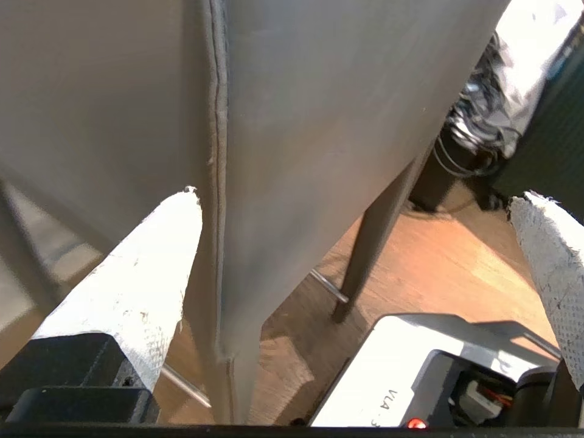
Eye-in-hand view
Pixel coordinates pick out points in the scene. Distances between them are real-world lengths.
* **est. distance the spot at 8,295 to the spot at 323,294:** 644 millimeters
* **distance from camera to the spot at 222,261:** 183 millimeters
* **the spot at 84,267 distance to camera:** 880 millimeters
